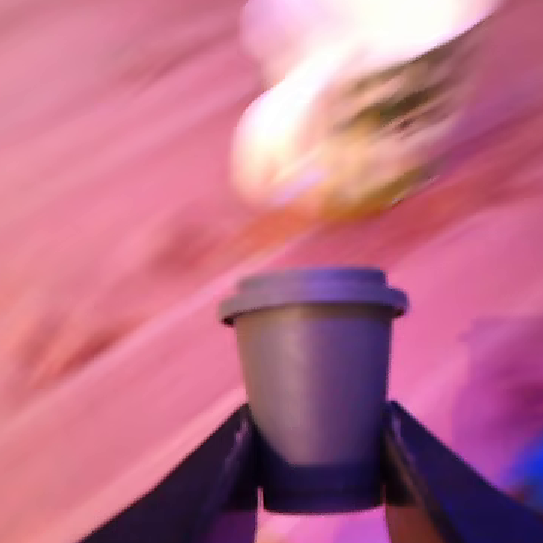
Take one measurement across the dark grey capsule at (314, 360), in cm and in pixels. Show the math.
Real size ≈ 3.9 cm
Edges: (314, 269), (314, 512)
Size in pixels = 512 - 269 = 243 px
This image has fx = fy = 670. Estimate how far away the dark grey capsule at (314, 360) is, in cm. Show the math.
Distance = focal length · real size / size in pixels = 670 · 3.9 / 243 = 10.8 cm
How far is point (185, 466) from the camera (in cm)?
10.0
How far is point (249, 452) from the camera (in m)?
0.108
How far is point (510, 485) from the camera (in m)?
0.220
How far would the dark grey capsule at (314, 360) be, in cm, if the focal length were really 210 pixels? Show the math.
Distance = focal length · real size / size in pixels = 210 · 3.9 / 243 = 3.4 cm
